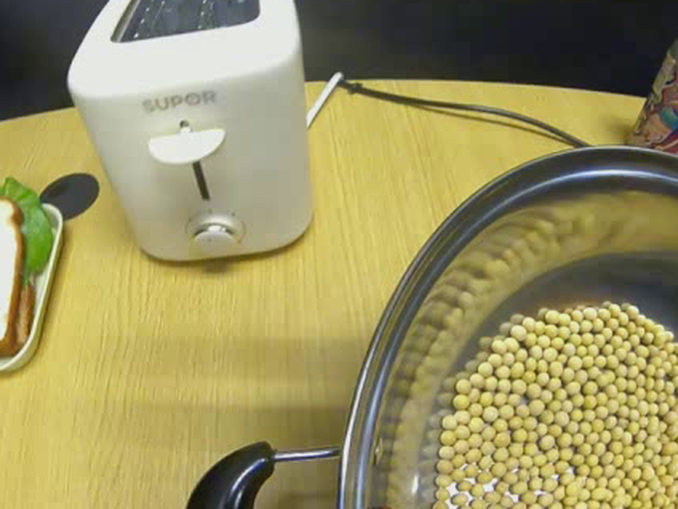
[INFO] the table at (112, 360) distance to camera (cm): 25.1
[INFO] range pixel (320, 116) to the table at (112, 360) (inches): 10.5
